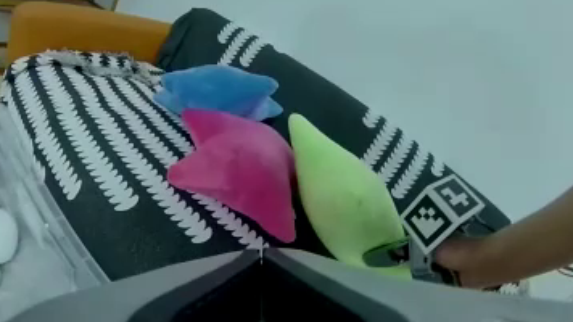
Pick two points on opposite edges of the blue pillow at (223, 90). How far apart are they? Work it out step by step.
Physical size ~ 26.1 cm
Edge pixels: (160, 87), (274, 94)
Size in pixels = sqrt((274 - 160)**2 + (94 - 87)**2) = 114 px
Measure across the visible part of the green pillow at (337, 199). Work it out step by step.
Physical size ~ 14.5 cm
Edge pixels: (307, 215), (381, 178)
Size in pixels = sqrt((381 - 307)**2 + (215 - 178)**2) = 83 px
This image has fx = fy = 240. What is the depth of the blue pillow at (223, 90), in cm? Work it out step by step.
Depth = focal length * physical size / size in pixels = 240 * 26.1 / 114 = 54.9 cm
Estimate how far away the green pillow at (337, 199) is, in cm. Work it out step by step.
Depth = focal length * physical size / size in pixels = 240 * 14.5 / 83 = 41.9 cm
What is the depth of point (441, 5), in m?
0.663
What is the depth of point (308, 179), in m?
0.413
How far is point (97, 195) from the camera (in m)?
0.372
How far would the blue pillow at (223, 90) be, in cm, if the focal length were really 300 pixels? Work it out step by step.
Depth = focal length * physical size / size in pixels = 300 * 26.1 / 114 = 68.7 cm
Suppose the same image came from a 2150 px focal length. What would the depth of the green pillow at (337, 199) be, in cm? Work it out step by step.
Depth = focal length * physical size / size in pixels = 2150 * 14.5 / 83 = 375.6 cm
